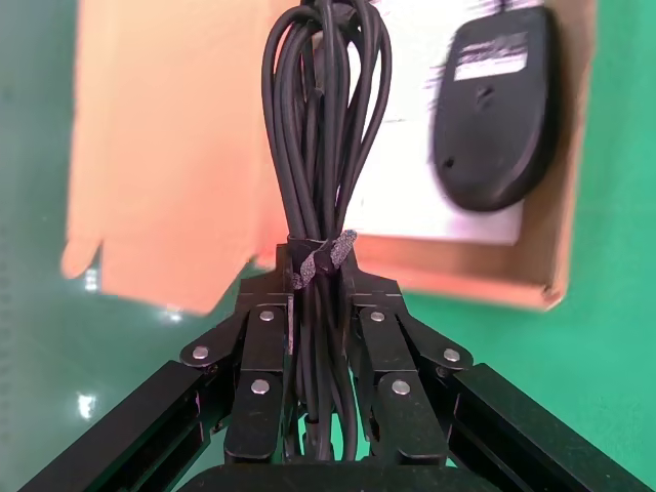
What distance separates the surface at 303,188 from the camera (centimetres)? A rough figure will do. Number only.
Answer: 15
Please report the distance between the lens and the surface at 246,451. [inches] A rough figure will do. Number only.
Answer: 3
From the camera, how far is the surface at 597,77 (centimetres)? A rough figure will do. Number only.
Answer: 22
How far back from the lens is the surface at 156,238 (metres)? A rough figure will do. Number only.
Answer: 0.34
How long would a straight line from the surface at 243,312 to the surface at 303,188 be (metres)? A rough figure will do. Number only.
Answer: 0.05
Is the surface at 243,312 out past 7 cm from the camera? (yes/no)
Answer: yes
